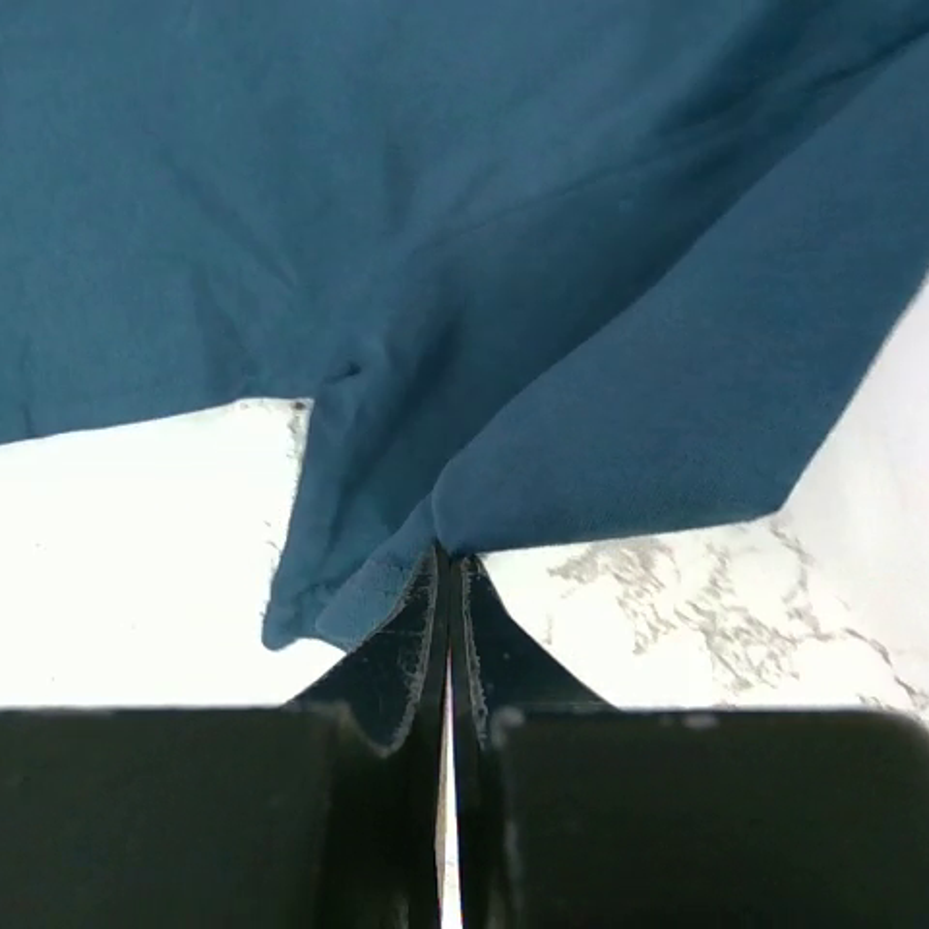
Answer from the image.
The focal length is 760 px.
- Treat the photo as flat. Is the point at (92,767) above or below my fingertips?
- Below.
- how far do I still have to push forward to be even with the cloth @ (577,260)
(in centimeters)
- Approximately 9.2 cm.
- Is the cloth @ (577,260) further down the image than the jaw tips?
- No.
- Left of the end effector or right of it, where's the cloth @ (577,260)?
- Right.
